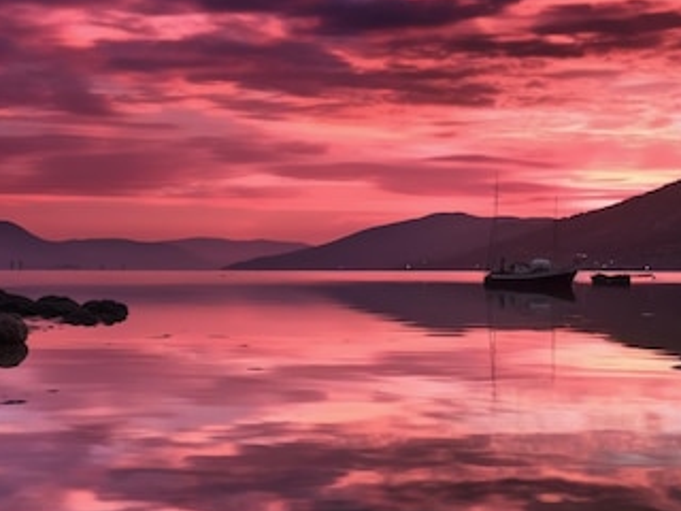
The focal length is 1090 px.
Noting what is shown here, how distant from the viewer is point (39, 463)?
667 inches

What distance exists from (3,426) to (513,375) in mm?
14994

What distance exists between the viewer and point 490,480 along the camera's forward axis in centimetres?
1539

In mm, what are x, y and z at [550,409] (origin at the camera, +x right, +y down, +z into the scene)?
(4483, 3300, 23191)

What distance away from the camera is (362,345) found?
144 feet

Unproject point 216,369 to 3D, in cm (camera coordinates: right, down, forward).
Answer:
(-385, 353, 3391)

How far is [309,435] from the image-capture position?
1979 centimetres

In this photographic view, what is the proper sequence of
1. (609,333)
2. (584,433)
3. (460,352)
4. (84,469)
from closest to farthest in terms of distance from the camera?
(84,469), (584,433), (460,352), (609,333)

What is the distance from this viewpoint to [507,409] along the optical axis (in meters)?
23.3

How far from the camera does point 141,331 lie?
5576 cm

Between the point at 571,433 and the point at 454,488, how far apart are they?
5647 mm

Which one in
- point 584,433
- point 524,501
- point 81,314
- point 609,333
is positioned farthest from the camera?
point 81,314

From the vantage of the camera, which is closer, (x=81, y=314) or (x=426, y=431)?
(x=426, y=431)

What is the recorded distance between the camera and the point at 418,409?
23.3 meters

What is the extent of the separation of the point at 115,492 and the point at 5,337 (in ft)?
98.0

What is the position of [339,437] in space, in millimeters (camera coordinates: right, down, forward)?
(-18, 3269, 19553)

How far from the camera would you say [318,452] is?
58.8 feet

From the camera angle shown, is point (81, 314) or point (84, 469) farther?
point (81, 314)

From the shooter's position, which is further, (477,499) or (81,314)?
(81,314)

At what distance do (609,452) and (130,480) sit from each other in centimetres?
768

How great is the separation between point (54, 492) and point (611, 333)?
40.6 m

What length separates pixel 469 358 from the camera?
121 ft

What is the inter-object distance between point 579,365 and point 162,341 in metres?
20.2
